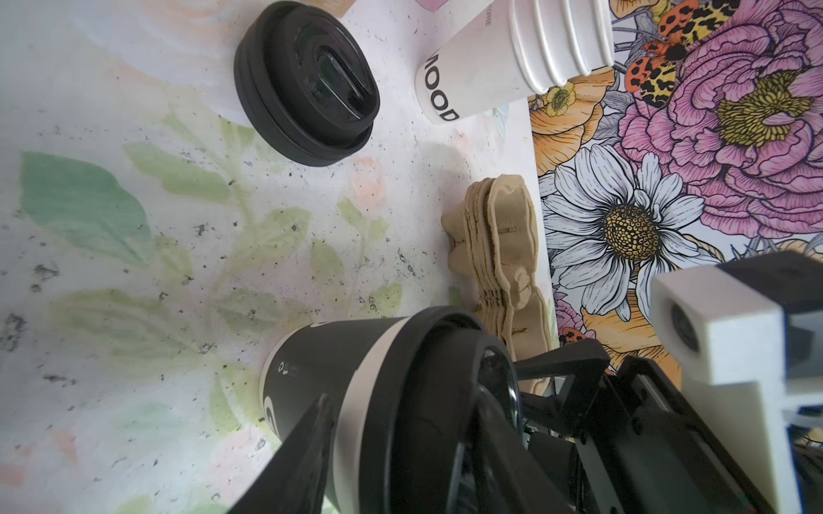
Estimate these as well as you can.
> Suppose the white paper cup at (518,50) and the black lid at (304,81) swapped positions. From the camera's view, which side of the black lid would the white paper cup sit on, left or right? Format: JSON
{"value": "left"}
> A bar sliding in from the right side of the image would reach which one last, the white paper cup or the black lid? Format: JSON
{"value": "the black lid"}
